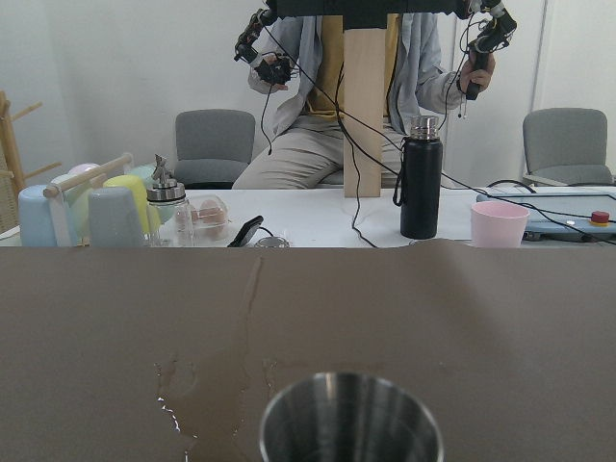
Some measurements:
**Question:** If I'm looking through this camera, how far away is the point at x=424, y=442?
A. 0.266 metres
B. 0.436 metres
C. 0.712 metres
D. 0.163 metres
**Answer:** A

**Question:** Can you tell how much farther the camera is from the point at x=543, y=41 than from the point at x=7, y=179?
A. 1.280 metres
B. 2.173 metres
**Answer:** A

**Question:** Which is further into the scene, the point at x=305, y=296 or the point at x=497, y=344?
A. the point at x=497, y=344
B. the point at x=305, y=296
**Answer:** B

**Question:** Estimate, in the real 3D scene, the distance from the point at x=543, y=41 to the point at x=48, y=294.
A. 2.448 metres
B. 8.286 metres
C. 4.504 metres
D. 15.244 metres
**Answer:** A

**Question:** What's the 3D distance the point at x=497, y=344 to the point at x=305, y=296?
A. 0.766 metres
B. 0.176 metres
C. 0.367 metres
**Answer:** B

